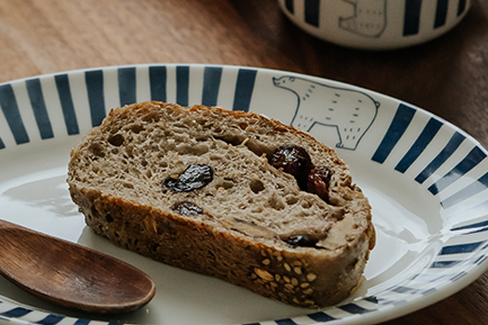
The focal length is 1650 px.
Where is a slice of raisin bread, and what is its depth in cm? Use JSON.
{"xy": [225, 199], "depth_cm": 56.9}
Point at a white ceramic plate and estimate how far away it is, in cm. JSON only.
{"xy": [187, 307], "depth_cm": 54.3}
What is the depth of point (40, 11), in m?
0.705
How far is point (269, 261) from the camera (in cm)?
53.4
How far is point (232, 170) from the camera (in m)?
0.580
